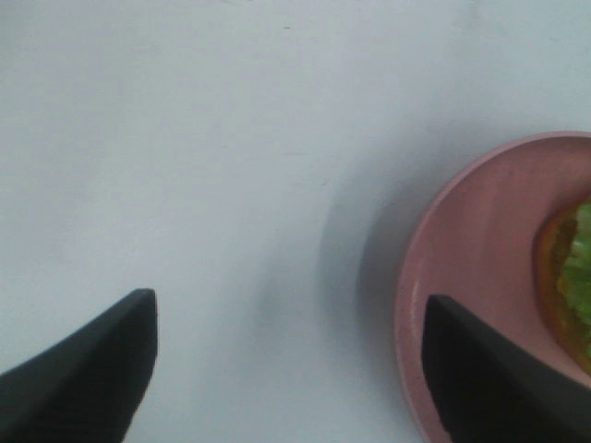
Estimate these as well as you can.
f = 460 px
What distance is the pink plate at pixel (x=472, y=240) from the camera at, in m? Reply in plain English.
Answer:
The pink plate at pixel (x=472, y=240) lies at roughly 0.256 m from the camera.
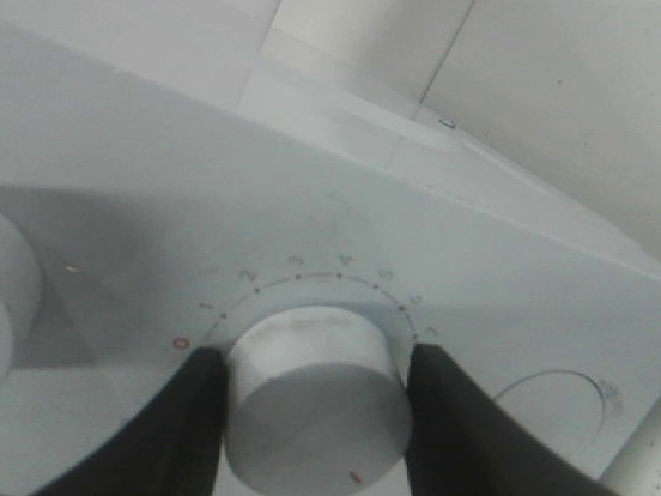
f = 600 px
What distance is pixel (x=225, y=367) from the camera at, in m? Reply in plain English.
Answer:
Pixel (x=225, y=367) lies at roughly 0.117 m from the camera.
